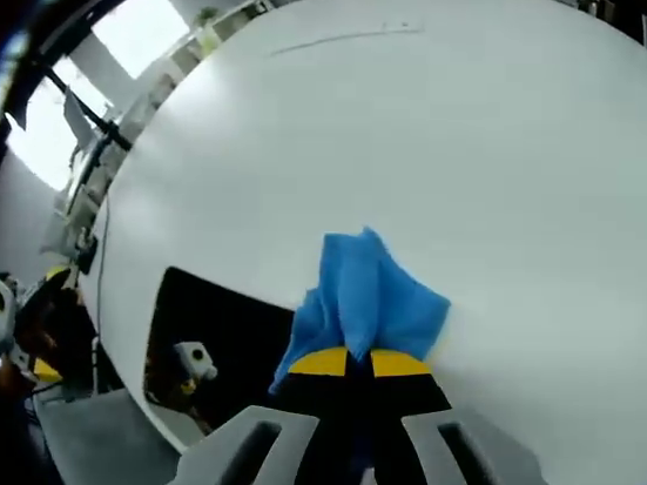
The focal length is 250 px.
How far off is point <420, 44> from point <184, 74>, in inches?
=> My estimate is 158.6 inches.
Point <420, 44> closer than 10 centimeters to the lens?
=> no
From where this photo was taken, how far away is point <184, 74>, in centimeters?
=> About 267.6 centimeters from the camera.
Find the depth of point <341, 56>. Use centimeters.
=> 27.1 centimeters or so.
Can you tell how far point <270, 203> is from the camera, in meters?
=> Looks like 0.201 meters.
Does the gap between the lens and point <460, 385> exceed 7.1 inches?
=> no
